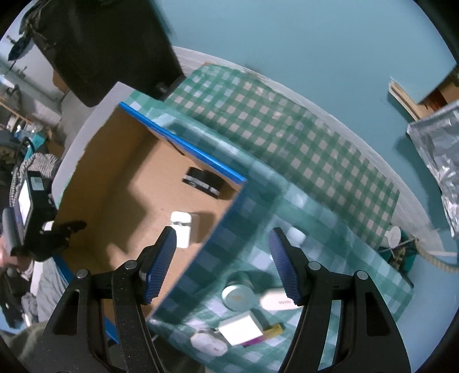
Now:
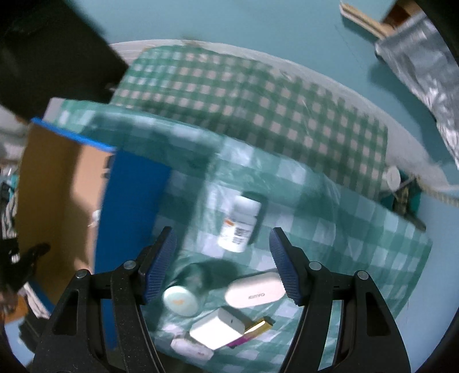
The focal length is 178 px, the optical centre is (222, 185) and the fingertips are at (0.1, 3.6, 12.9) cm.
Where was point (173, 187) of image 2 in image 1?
[244, 210]
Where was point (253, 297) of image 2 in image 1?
[282, 303]
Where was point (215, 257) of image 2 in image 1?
[260, 269]
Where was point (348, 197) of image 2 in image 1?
[359, 244]
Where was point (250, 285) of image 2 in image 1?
[281, 293]
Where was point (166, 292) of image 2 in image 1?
[226, 289]
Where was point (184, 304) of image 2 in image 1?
[239, 300]
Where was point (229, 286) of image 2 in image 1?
[264, 292]
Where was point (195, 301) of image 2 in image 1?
[250, 299]
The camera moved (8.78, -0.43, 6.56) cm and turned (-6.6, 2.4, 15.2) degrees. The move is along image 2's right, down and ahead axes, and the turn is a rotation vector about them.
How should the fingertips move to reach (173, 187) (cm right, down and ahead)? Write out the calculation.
In image 1: (244, 210)
Lens distortion: small
With the camera's turn undone = (244, 210) rotated by (6.6, -2.4, -15.2) degrees = (239, 184)
Disparity in x = 239 − 173 = 66 px
Pixels from centre = 239 − 222 = 17 px
Depth = (focal length × move right − pixels from centre × move ahead) ÷ disparity = (178 × 8.78 − 17 × 6.56) ÷ 66 = (1562.84 − 111.52) ÷ 66 = 1451.32 ÷ 66 = 22.0 cm
Right of the camera ≈ -6.2 cm
Down from the camera ≈ 0.2 cm
From the fingertips = (right, down, depth) − fingertips = (-6.2, 0.2, 22.0) − (0.1, 3.6, 12.9) = (-6.3, -3.4, 9.1) cm
Between the fingers? no
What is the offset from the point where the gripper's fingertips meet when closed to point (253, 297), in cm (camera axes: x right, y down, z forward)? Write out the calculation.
In image 1: (282, 303)
Lens distortion: too large to triangulate
Depth by eye ≈ 17.4 cm
Right of the camera ≈ 3.6 cm
Down from the camera ≈ 13.0 cm
From the fingertips = (right, down, depth) − fingertips = (3.6, 13.0, 17.4) − (0.1, 3.6, 12.9) = (3.5, 9.4, 4.5) cm
Between the fingers? no
